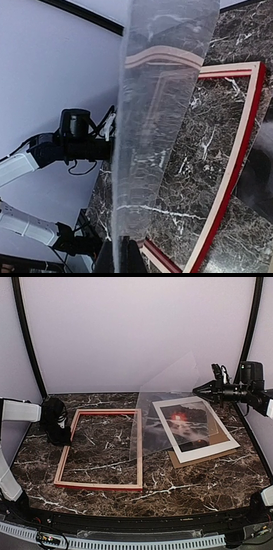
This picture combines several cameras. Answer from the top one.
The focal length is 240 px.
Camera-to-point (60, 132) range, in inches? Round it. Answer in a sentence.
I'd say 22 in.

Camera-to-point (159, 217) range, in inches? Round it. Answer in a sentence.
I'd say 21 in.

Camera-to-point (51, 195) range, in inches? Round it. Answer in a sentence.
I'd say 34 in.

Camera-to-point (254, 41) range, in inches? Round it. Answer in a sentence.
I'd say 16 in.

